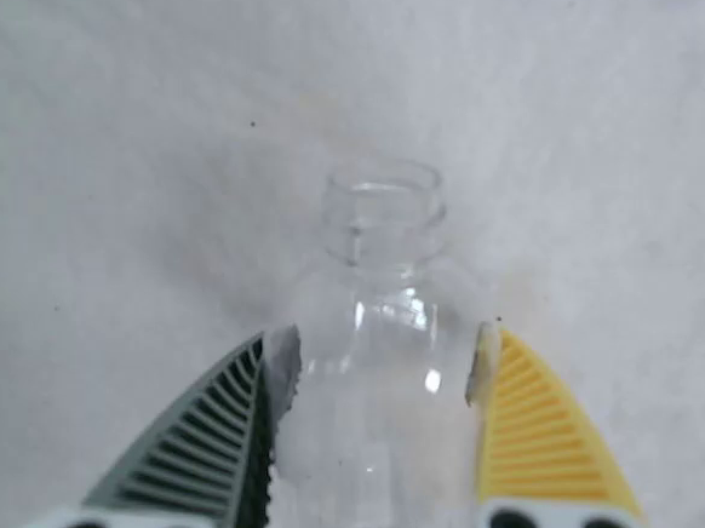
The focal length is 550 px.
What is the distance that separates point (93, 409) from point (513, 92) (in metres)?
0.121

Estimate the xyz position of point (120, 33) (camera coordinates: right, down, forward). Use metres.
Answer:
(-0.047, -0.046, 0.110)

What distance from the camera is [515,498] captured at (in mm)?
97

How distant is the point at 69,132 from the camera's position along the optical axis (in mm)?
116

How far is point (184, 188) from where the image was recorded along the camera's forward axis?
11.9 centimetres

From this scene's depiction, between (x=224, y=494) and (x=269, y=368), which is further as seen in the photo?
(x=269, y=368)

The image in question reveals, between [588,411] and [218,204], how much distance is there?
101 mm

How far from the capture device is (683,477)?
5.56 inches

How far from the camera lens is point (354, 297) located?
0.431 ft

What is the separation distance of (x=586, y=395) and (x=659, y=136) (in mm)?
63

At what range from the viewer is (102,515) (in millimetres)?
90

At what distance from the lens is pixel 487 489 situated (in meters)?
0.101

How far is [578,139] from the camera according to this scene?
0.115 meters

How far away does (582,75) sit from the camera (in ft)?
0.363

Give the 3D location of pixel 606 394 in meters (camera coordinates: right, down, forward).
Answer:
(0.062, 0.032, 0.134)

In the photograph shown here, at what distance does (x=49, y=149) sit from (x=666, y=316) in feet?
0.469

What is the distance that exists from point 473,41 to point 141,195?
0.252 feet

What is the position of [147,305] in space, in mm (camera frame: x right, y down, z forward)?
(-47, 10, 127)
